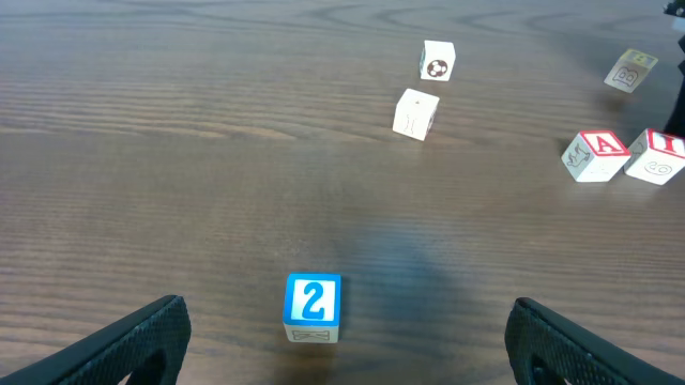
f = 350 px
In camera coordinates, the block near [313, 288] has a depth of 7.5 inches.
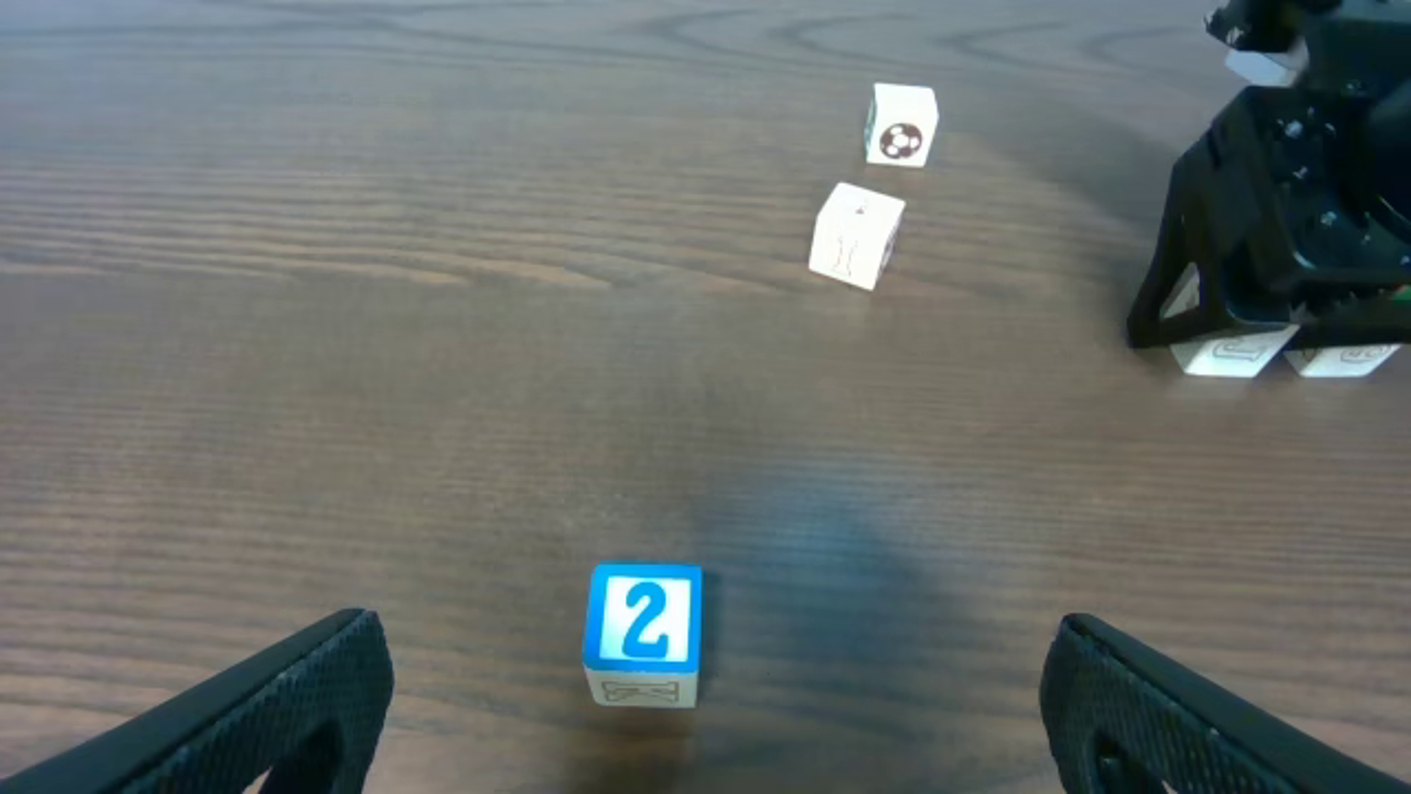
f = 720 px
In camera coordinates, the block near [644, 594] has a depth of 7.5 inches.
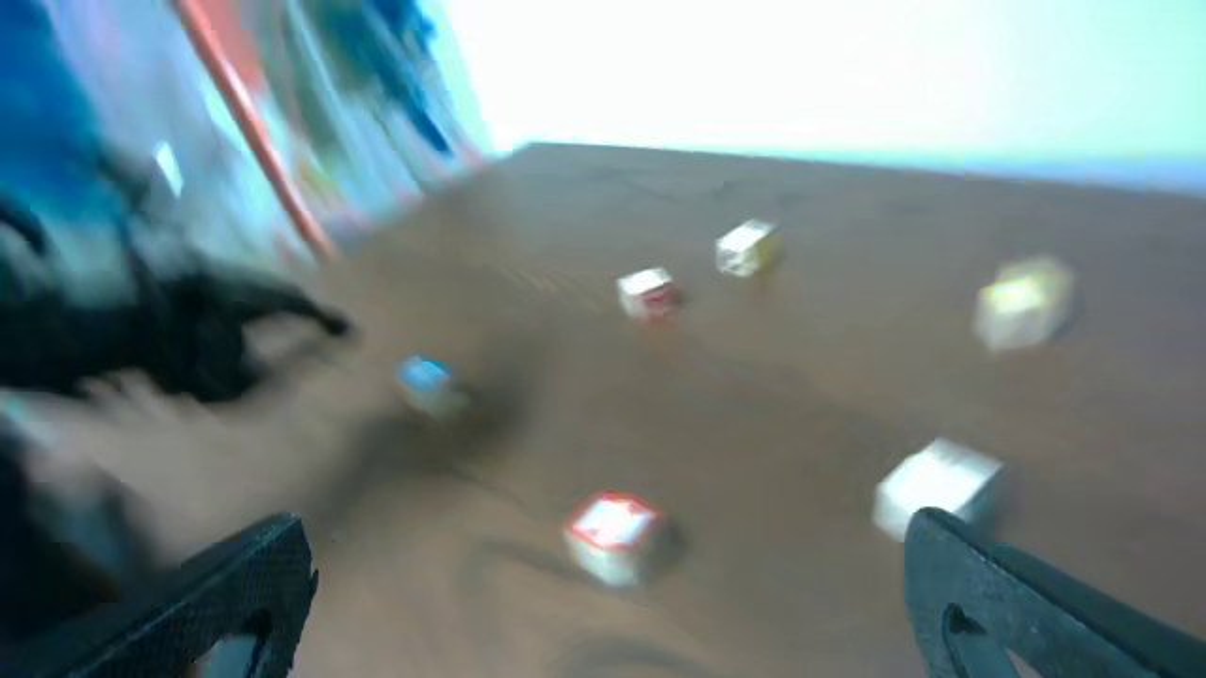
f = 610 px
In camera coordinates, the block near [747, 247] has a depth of 20.3 inches.
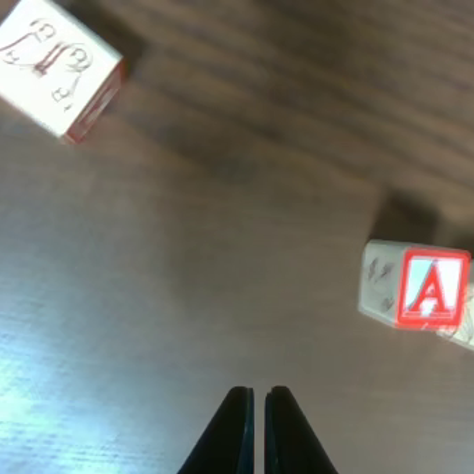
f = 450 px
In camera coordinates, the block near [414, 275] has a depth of 6.6 inches.
